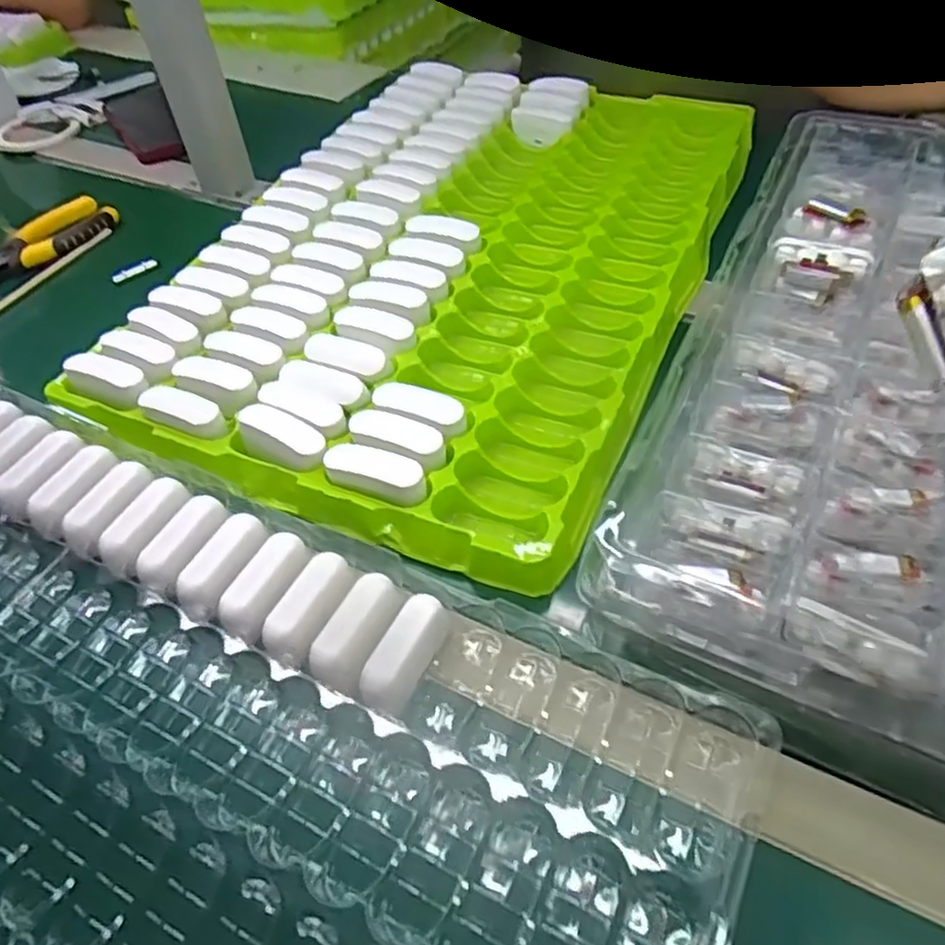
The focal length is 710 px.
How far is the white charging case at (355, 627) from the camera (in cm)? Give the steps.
Opposite edges: (381, 574), (325, 685)
True size ~ 6.6 cm
Apparent size = sqrt((381 - 325)**2 + (685 - 574)**2) = 124 px
Depth = focal length * true size / apparent size = 710 * 6.6 / 124 = 37.8 cm
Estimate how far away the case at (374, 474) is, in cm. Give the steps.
Opposite edges: (324, 454), (427, 490)
True size ~ 6.7 cm
Apparent size = sqrt((427 - 324)**2 + (490 - 454)**2) = 109 px
Depth = focal length * true size / apparent size = 710 * 6.7 / 109 = 43.6 cm
